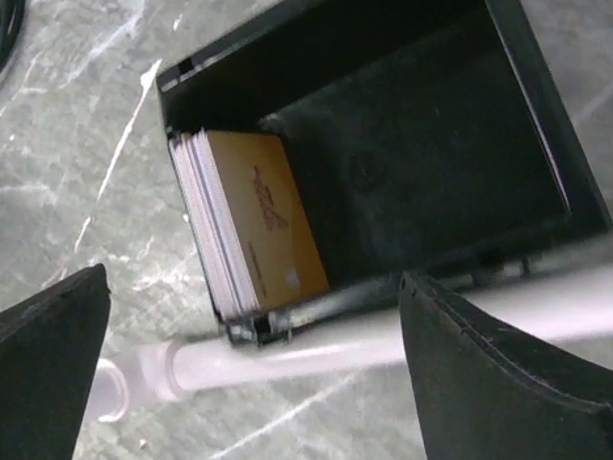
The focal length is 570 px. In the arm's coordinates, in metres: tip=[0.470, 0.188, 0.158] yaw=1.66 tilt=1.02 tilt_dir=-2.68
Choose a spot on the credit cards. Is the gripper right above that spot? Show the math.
Credit cards: at (264, 226)
Going straight down, the gripper lands at: (413, 263)
Gap right in the image ≈ -0.060 m
Gap up in the image ≈ 0.017 m
Image right, in the arm's axes = (cos(yaw), sin(yaw)) = (cos(1.66), sin(1.66)) = (-0.089, 0.996)
Image up, in the arm's axes = (-sin(yaw), cos(yaw)) = (-0.996, -0.089)
Move = gap right * image right + gap up * image up = -0.060 * (-0.089, 0.996) + 0.017 * (-0.996, -0.089) = (-0.012, -0.061) m
New position = tip + move = (0.470, 0.188) + (-0.012, -0.061) = (0.458, 0.127) m
Distance to move = sqrt((-0.012)^2 + (-0.061)^2) = 0.062 m
Lined up (within 0.02 m)? 0.062 >= 0.02, so no
